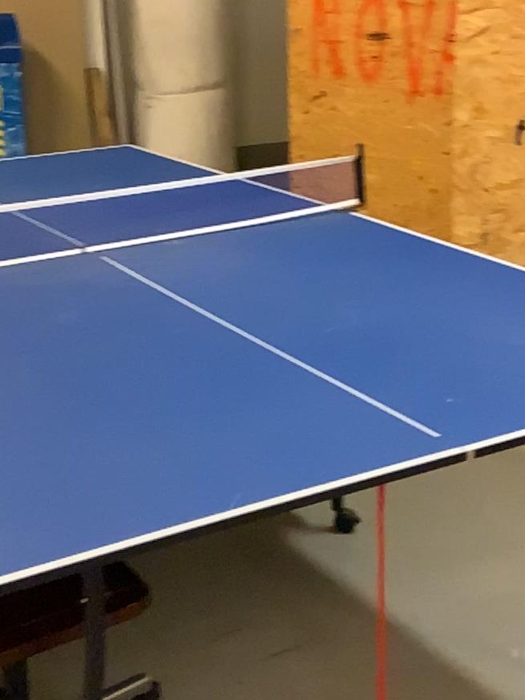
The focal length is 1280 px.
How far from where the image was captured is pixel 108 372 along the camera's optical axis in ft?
7.54

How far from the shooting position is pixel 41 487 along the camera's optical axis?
6.11ft

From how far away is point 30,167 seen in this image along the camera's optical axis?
13.1 feet

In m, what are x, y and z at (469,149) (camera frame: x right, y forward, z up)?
(0.78, 4.80, 0.75)

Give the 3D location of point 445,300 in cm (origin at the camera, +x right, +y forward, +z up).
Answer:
(38, 268, 10)

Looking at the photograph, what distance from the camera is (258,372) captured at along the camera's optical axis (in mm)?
2293

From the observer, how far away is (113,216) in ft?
10.7

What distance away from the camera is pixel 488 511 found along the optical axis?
3411 millimetres

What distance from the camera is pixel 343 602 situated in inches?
119

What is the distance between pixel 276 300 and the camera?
2689mm

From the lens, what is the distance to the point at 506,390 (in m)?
2.20
